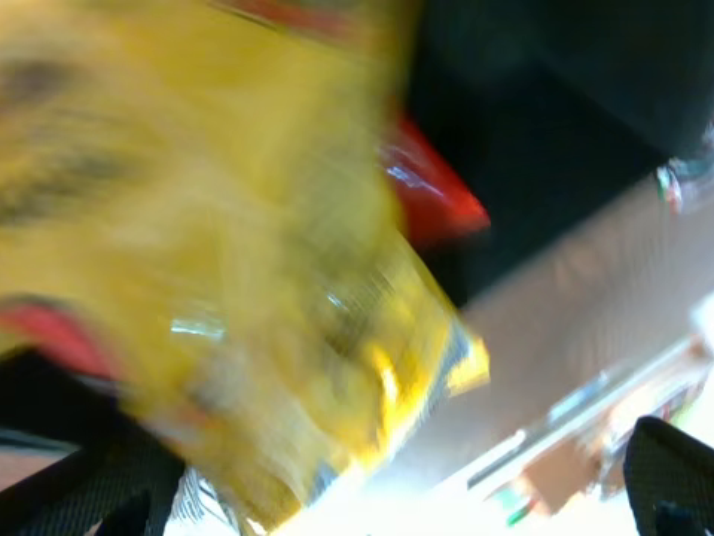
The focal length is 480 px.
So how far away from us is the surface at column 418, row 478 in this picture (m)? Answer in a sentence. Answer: The surface at column 418, row 478 sits 0.688 meters from the camera.
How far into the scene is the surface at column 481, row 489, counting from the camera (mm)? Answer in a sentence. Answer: The range from the camera to the surface at column 481, row 489 is 1040 millimeters.
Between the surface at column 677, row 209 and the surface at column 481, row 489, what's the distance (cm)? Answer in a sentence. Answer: Taking depth into account, the surface at column 677, row 209 and the surface at column 481, row 489 are 84.5 centimeters apart.
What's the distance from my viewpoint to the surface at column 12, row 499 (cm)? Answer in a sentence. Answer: The estimated depth of the surface at column 12, row 499 from the camera is 6.6 centimeters.
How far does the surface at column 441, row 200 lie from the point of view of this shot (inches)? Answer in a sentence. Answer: The estimated depth of the surface at column 441, row 200 from the camera is 5.6 inches.
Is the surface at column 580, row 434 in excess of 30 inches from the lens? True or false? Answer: true
